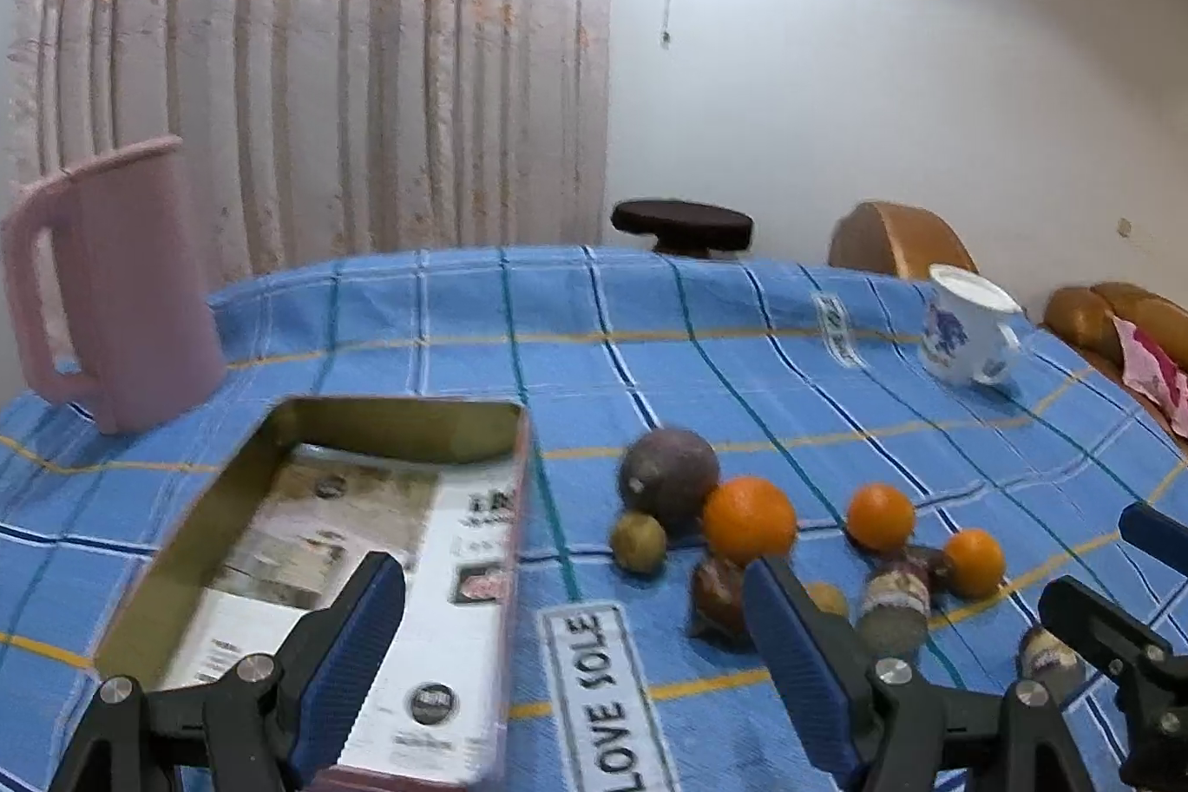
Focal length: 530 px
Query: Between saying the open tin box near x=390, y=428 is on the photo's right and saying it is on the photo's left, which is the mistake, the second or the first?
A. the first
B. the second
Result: A
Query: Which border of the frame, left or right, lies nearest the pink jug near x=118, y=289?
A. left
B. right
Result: A
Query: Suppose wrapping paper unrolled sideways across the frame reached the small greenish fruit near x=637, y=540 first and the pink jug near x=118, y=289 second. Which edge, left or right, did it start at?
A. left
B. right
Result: B
